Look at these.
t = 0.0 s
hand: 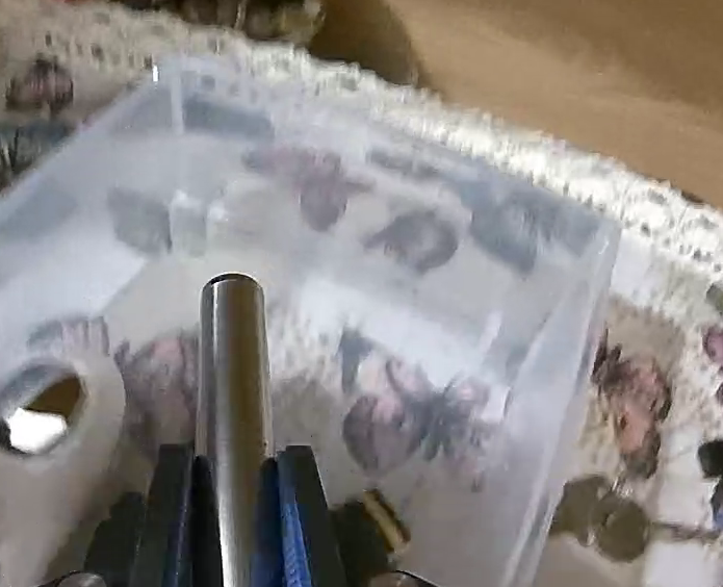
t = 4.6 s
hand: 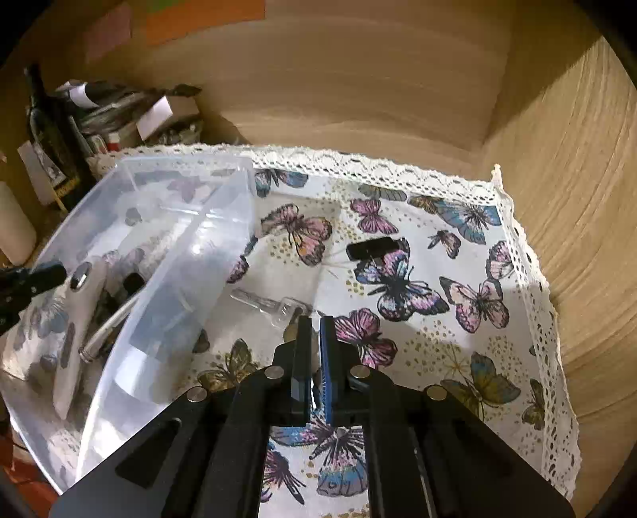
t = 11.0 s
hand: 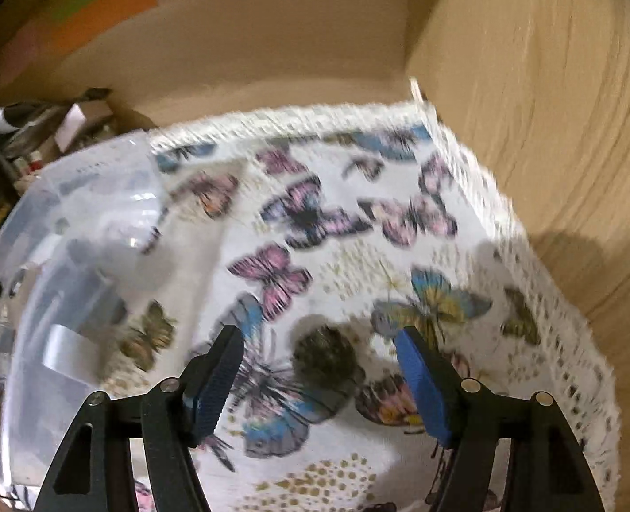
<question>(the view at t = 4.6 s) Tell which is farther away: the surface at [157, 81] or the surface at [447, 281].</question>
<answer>I think the surface at [157, 81].</answer>
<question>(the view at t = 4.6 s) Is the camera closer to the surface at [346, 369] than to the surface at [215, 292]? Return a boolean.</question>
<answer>True</answer>
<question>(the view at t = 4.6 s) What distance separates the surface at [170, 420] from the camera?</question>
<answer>The camera is 5 cm from the surface at [170, 420].</answer>
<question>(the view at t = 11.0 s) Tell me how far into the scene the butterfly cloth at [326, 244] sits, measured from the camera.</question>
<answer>19 cm.</answer>
